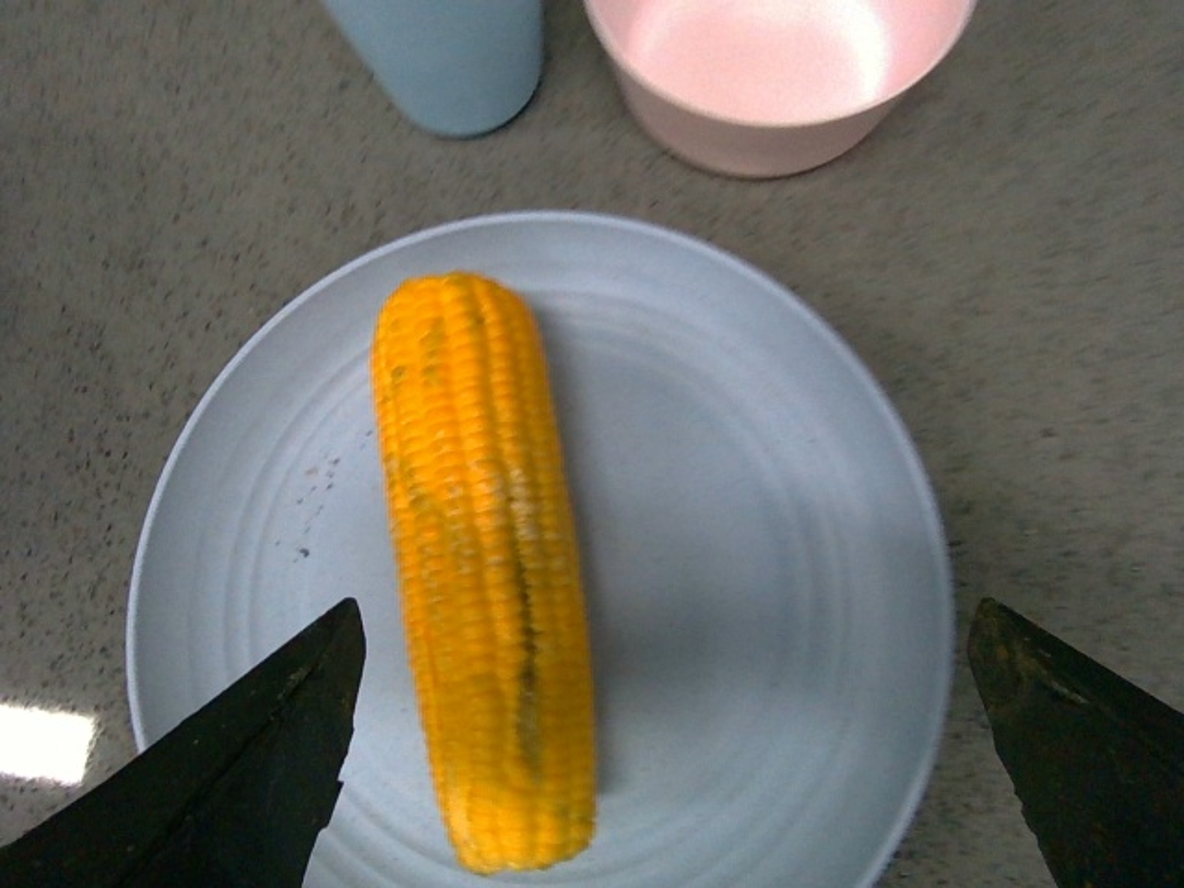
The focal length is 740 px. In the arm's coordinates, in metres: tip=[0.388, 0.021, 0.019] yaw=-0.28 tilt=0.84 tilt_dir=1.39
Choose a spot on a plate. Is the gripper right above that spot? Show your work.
Plate: pixel (770, 602)
Spot straight below the gripper: (657, 655)
Gap right in the picture ≈ 0.033 m
Gap up in the picture ≈ 0.016 m
Picture right, in the arm's axes = (cos(yaw), sin(yaw)) = (cos(-0.28), sin(-0.28)) = (0.961, -0.276)
Picture up, in the arm's axes = (-sin(yaw), cos(yaw)) = (0.276, 0.961)
Move = gap right × picture right + gap up × picture up = 0.033 × (0.961, -0.276) + 0.016 × (0.276, 0.961) = (0.036, 0.006) m
Goal = tip + move = (0.388, 0.021) + (0.036, 0.006) = (0.424, 0.027) m
Distance to move = √(0.036² + 0.006²) = 0.036 m
Lined up (within 0.02 m)? 0.036 ≥ 0.02, so no
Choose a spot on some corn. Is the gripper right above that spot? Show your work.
Corn: pixel (483, 531)
Spot straight below the gripper: (657, 655)
Gap right in the picture ≈ -0.040 m
Gap up in the picture ≈ 0.026 m
Picture right, in the arm's axes = (cos(yaw), sin(yaw)) = (cos(-0.28), sin(-0.28)) = (0.961, -0.276)
Picture up, in the arm's axes = (-sin(yaw), cos(yaw)) = (0.276, 0.961)
Move = gap right × picture right + gap up × picture up = -0.040 × (0.961, -0.276) + 0.026 × (0.276, 0.961) = (-0.031, 0.036) m
Goal = tip + move = (0.388, 0.021) + (-0.031, 0.036) = (0.357, 0.057) m
Distance to move = √((-0.031)² + 0.036²) = 0.048 m
Lined up (within 0.02 m)? 0.048 ≥ 0.02, so no
